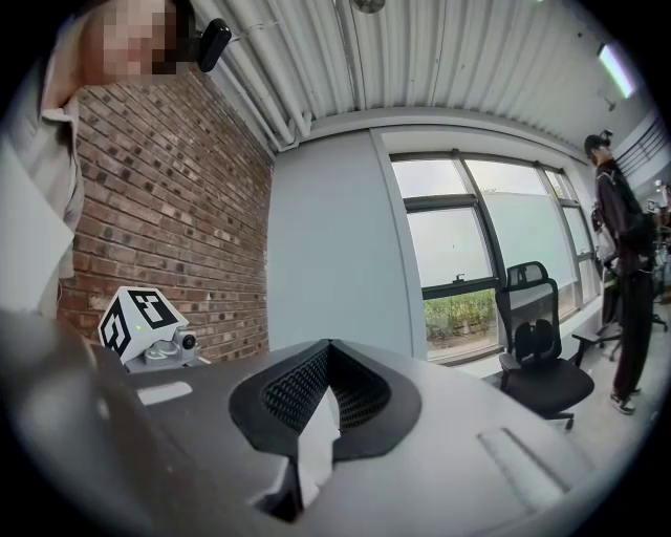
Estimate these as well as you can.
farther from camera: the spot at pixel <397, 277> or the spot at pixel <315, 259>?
The spot at pixel <315, 259>
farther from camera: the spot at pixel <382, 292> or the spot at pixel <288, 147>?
The spot at pixel <288, 147>
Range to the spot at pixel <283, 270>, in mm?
1217 mm
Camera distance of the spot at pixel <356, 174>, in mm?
1252 mm
